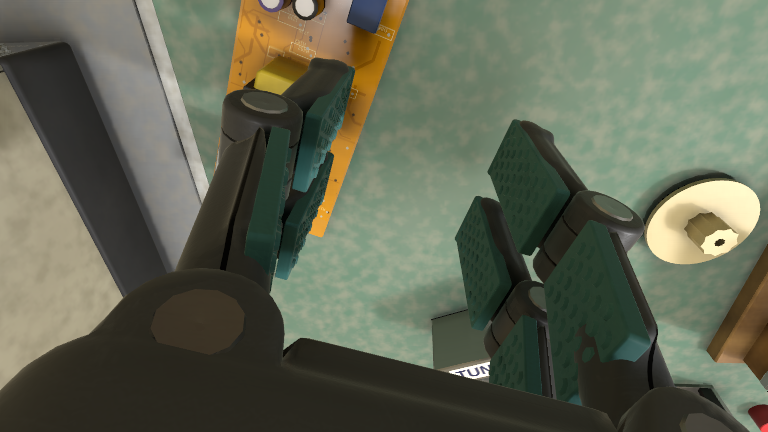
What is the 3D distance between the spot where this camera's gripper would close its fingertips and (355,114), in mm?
76

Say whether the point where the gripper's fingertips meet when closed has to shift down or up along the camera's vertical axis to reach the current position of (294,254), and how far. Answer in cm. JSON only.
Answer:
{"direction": "down", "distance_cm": 2.0}

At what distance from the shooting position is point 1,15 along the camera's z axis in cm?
17.9

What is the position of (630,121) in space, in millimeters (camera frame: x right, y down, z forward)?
(112, -43, 186)

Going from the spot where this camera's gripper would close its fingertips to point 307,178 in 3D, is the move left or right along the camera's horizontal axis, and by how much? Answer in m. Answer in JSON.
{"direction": "left", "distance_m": 0.026}

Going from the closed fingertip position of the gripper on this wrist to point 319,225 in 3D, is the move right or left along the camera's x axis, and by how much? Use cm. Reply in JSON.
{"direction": "left", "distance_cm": 4.4}

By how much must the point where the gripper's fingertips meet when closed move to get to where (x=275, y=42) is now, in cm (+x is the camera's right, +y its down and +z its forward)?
(-5.5, -6.5, 4.7)

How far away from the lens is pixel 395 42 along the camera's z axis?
17.4 centimetres

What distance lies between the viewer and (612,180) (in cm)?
20.2

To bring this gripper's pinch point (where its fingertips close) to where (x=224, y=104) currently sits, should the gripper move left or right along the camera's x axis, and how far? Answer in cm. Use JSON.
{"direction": "left", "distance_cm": 3.9}

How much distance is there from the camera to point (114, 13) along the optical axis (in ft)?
0.577

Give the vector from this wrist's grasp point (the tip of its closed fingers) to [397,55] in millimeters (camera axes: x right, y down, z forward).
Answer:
(-2, -60, 49)

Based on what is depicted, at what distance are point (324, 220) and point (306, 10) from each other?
0.349 ft

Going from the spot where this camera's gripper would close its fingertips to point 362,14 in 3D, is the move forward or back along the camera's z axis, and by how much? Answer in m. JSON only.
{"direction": "forward", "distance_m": 0.027}

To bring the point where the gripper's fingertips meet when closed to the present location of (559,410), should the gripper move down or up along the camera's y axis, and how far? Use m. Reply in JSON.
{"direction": "down", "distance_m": 0.032}

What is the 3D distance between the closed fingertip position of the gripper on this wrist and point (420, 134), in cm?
7.4

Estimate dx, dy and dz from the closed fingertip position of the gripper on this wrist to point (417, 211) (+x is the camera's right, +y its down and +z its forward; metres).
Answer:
(0.010, 0.007, 0.091)

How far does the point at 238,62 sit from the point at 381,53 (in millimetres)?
64

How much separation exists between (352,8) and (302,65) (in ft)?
0.116

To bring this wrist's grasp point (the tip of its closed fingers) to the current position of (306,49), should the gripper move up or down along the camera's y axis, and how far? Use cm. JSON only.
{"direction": "up", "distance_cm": 6.2}
